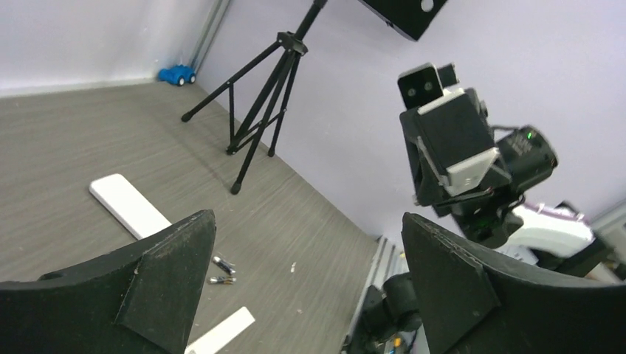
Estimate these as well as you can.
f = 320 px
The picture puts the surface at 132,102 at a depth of 0.697 m.
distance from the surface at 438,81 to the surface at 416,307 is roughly 0.380 m
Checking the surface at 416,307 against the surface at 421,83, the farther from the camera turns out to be the surface at 416,307.
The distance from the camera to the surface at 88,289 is 0.065 m.
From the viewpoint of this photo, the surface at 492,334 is 0.073 m away.
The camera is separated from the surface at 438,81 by 0.335 m.
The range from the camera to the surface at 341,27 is 0.746 m.
